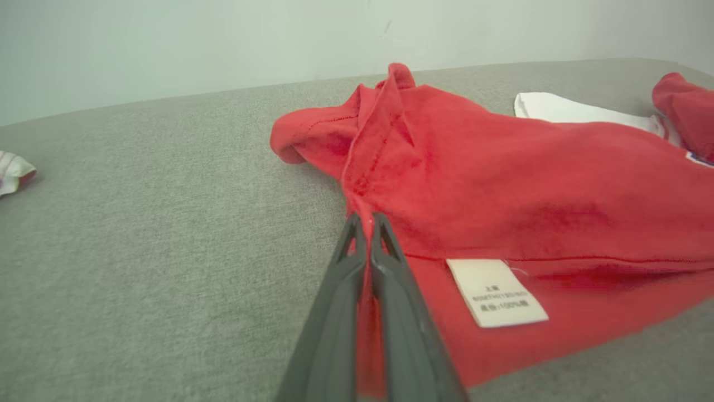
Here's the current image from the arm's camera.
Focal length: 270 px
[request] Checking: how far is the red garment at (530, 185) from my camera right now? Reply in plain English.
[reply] I'd say 13.6cm.
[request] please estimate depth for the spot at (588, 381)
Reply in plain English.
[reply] That's 10.3cm.
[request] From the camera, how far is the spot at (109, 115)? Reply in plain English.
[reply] 24.1cm from the camera.
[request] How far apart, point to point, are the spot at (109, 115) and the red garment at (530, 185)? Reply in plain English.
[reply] approx 34.6cm
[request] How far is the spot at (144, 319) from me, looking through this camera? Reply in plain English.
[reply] 11.4cm, roughly.
